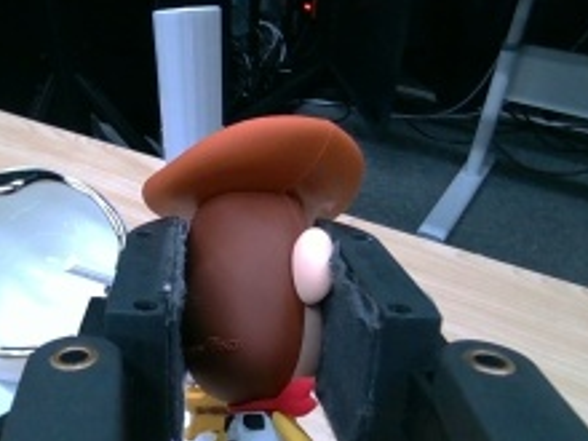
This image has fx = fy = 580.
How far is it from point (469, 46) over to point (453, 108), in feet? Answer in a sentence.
As the crow flies, point (469, 46) to point (453, 108) is 0.6ft.
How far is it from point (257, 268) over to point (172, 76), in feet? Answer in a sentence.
As the crow flies, point (257, 268) to point (172, 76) is 0.3ft.
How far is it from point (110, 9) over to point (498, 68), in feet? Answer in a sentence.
As the crow flies, point (110, 9) to point (498, 68) is 3.3ft.
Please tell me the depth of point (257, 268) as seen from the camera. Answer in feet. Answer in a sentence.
From where the picture was taken, point (257, 268) is about 0.3ft away.
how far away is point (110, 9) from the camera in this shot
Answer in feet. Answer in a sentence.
By my estimate, point (110, 9) is 5.1ft from the camera.
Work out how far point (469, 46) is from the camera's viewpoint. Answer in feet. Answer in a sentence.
Point (469, 46) has a depth from the camera of 6.5ft.
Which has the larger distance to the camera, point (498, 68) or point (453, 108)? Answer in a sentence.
Between point (498, 68) and point (453, 108), the greater distance from the camera belongs to point (453, 108).
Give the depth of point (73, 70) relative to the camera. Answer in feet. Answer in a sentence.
Measured from the camera, point (73, 70) is 4.9ft away.
